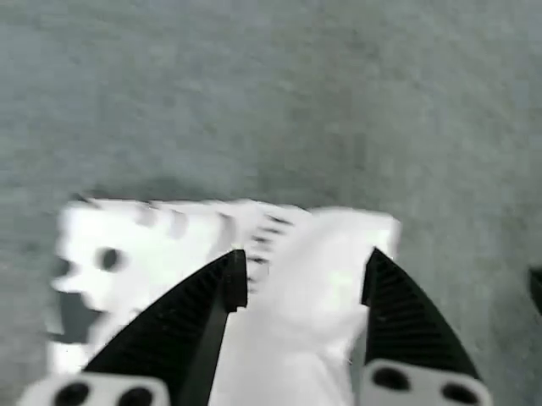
<question>Range to the white shirt at [313, 279] in cm? Reply in plain English.</question>
<answer>The estimated depth of the white shirt at [313, 279] from the camera is 20.6 cm.</answer>
<question>Pixel [256, 249] — depth in cm? Reply in plain English.</question>
<answer>The camera is separated from pixel [256, 249] by 20.3 cm.</answer>
<question>How far does the camera sit from pixel [427, 159] in cm? Reply in plain English.</question>
<answer>Pixel [427, 159] appears at a camera distance of 25.0 cm.</answer>
